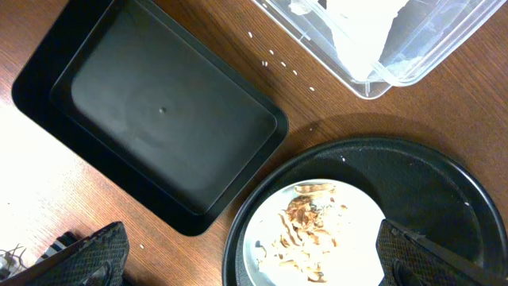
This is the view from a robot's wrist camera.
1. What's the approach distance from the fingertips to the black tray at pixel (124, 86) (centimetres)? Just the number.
24.9
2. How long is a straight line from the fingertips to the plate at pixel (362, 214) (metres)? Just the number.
0.279
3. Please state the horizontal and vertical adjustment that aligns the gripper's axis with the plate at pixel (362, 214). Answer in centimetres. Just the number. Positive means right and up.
(13.8, -15.5)
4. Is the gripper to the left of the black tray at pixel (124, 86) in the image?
No.
